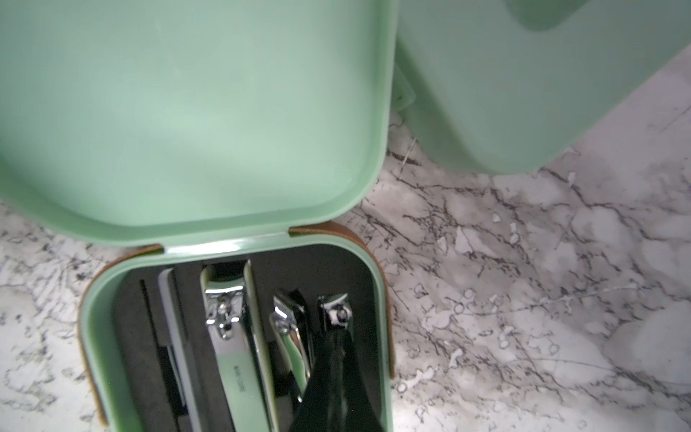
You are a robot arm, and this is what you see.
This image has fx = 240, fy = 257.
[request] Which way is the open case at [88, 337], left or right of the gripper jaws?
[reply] left
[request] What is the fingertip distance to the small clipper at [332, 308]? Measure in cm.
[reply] approx. 1.5 centimeters
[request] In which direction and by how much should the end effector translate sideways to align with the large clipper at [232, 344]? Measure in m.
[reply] 0.041 meters to the left
